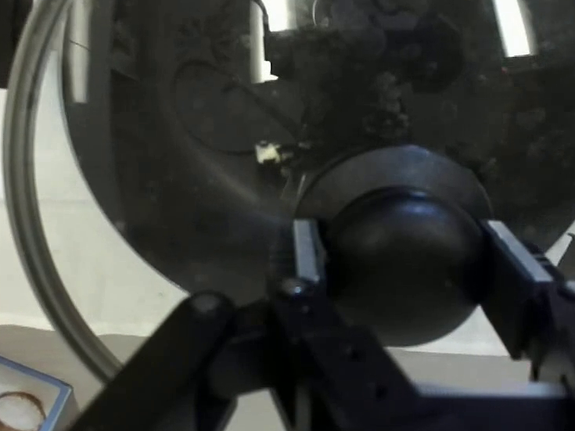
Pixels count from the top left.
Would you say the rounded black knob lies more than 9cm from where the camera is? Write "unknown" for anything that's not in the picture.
yes
